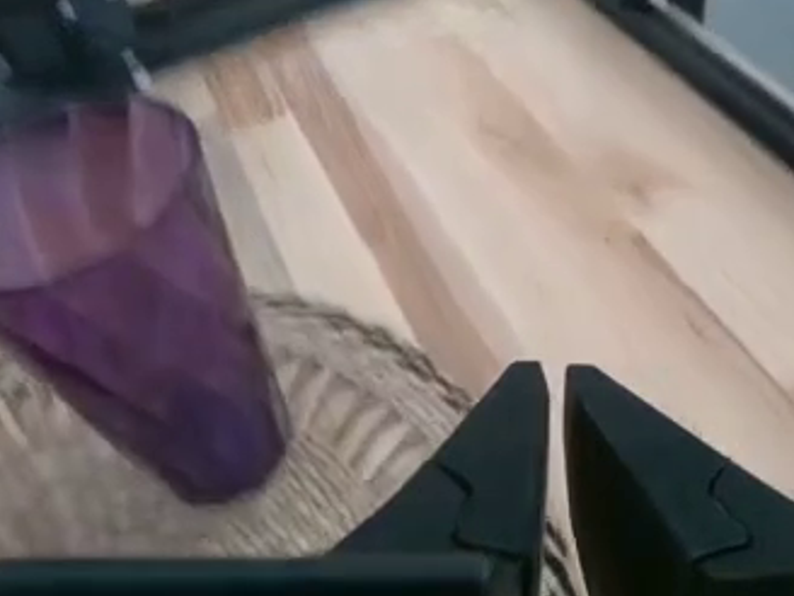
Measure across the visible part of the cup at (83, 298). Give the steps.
Physical span ~ 12.1 cm
Endpoints: (29, 128), (134, 458)
Span in the image = sqrt((134 - 29)**2 + (458 - 128)**2) = 346 px
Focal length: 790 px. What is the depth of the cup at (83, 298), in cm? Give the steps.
Depth = focal length * physical span / span in the image = 790 * 12.1 / 346 = 27.6 cm
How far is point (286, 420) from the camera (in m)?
0.341
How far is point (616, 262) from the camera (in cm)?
39.6
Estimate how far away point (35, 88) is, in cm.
52.8
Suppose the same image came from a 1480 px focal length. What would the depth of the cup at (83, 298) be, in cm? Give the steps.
Depth = focal length * physical span / span in the image = 1480 * 12.1 / 346 = 51.8 cm
